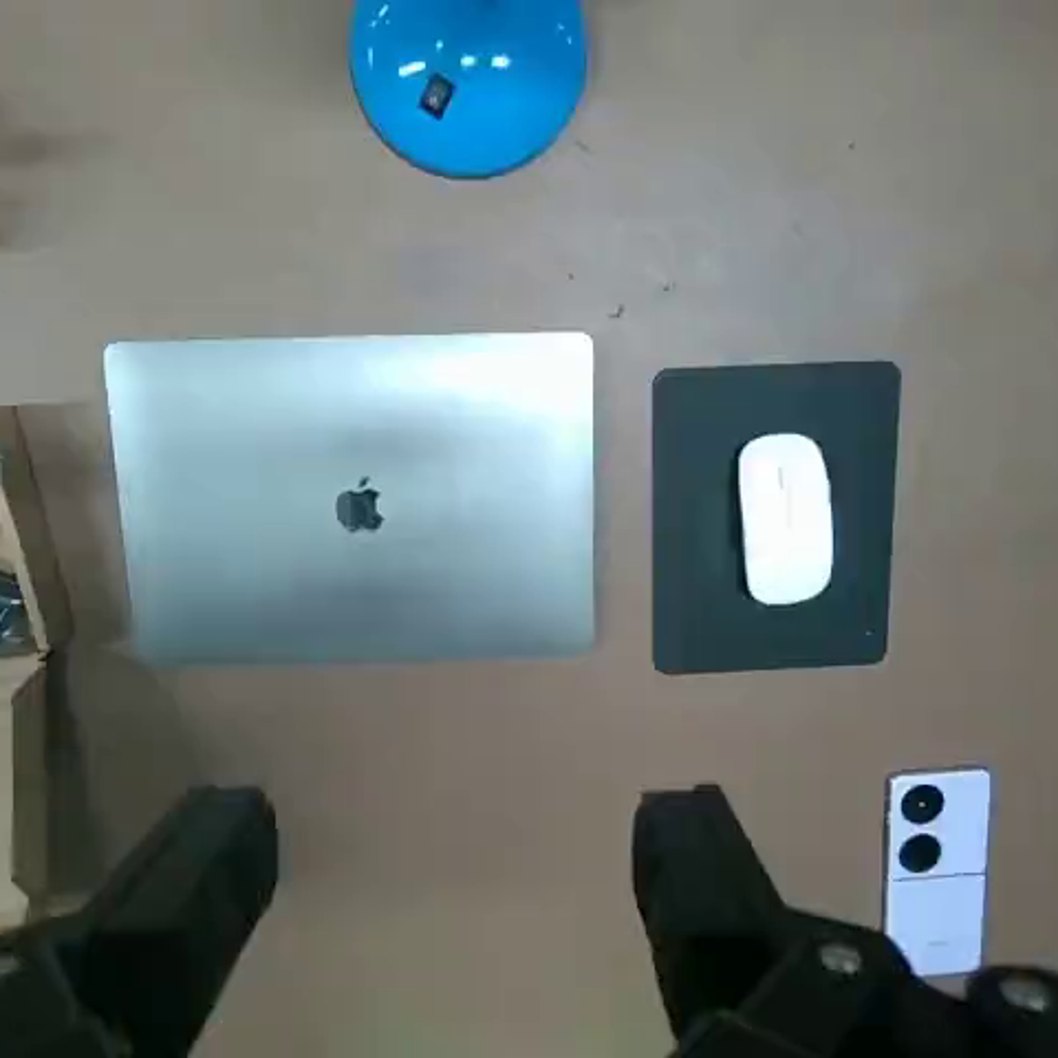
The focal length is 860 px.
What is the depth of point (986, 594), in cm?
58.5
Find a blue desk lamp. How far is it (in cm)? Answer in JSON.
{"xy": [468, 87], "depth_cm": 49.9}
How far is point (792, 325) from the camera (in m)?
0.544
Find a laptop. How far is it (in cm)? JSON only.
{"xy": [336, 497], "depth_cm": 55.3}
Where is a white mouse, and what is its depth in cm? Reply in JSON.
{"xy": [785, 505], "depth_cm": 54.3}
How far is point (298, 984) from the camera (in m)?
0.631
